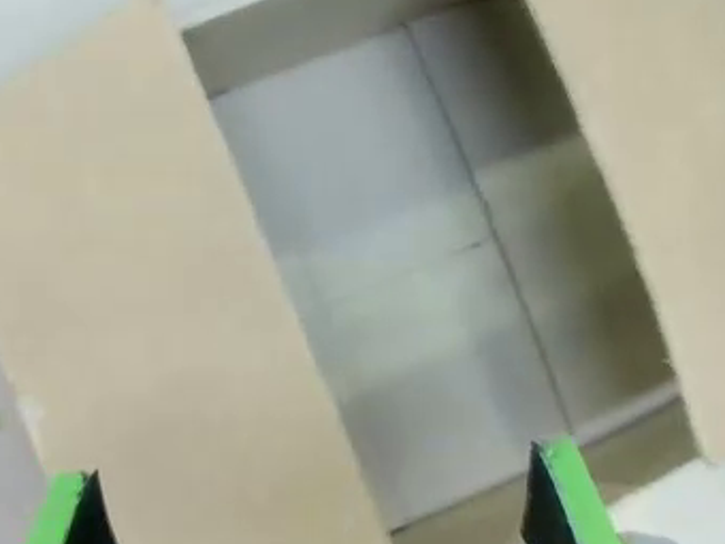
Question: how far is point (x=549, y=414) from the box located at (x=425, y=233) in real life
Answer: approx. 0.116 m

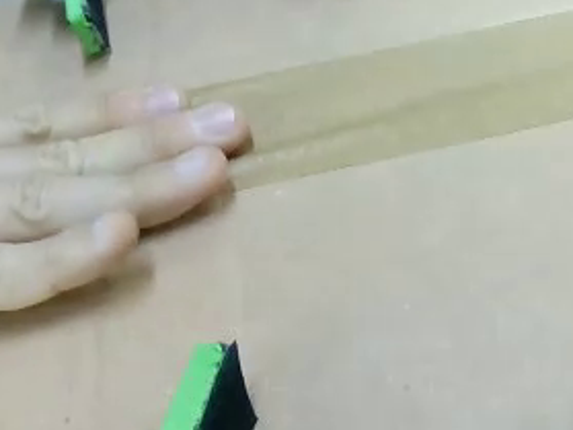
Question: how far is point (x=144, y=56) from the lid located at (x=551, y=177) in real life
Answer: approx. 0.144 m

